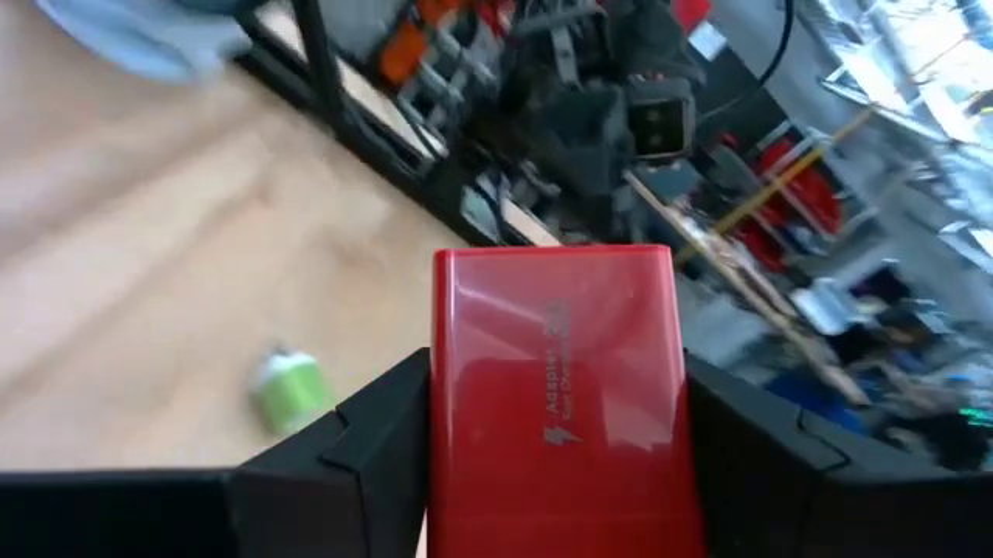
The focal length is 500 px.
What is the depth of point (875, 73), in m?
4.156
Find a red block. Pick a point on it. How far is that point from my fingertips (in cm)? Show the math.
Where the fingertips would meet: pixel (547, 367), depth ≈ 10.9 cm
Red block: pixel (553, 386), depth ≈ 8.3 cm
Ahead = object depth - fingertip depth = 8.3 - 10.9 = -2.6 cm
Right of the fingertips ≈ -0.1 cm
Down from the fingertips ≈ -0.1 cm
Straight-line distance = √(ahead² + right² + down²) = √((-2.6)² + (-0.1)² + (-0.1)²) = 2.6 cm
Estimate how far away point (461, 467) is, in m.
0.080
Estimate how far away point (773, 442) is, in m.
0.066
